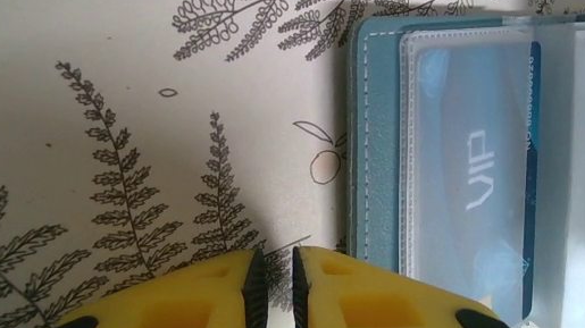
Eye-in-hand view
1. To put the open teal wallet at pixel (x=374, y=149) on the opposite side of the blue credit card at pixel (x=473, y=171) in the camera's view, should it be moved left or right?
Right
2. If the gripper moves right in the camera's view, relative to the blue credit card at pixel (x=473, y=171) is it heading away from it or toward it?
Toward it
